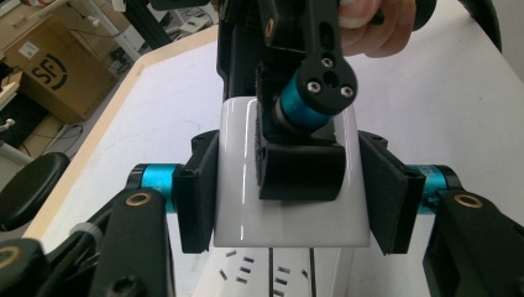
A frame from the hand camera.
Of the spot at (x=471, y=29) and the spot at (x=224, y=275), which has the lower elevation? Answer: The spot at (x=471, y=29)
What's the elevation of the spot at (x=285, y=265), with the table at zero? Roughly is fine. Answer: 3 centimeters
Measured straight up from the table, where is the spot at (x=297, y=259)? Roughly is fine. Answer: 3 centimeters
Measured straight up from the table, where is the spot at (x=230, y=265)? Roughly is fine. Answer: 3 centimeters
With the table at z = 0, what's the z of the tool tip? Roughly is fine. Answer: 10 centimeters
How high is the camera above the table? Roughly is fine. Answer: 19 centimeters
